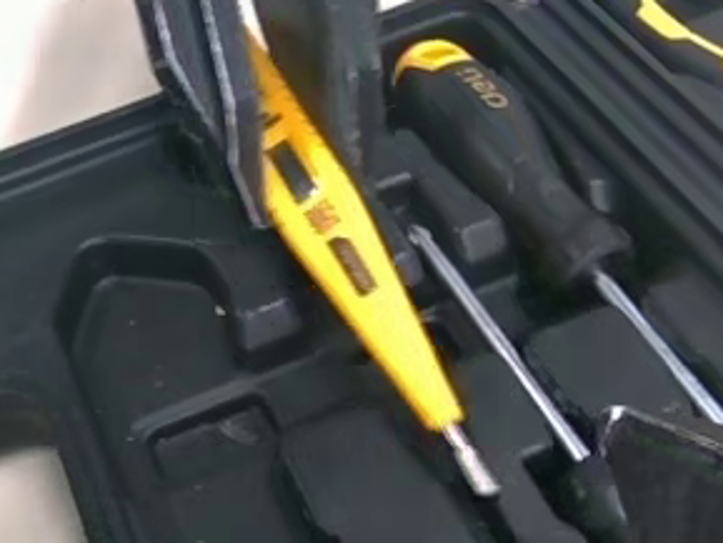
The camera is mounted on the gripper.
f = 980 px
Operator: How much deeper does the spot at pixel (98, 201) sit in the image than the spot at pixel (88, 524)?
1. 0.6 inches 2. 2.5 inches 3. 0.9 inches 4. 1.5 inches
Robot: 2
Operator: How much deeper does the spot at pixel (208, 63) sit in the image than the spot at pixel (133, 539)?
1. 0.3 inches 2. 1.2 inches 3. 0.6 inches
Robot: 2
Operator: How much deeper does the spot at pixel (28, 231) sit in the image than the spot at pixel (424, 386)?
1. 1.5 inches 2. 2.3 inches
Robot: 1
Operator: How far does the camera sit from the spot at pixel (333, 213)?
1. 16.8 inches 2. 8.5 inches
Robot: 2
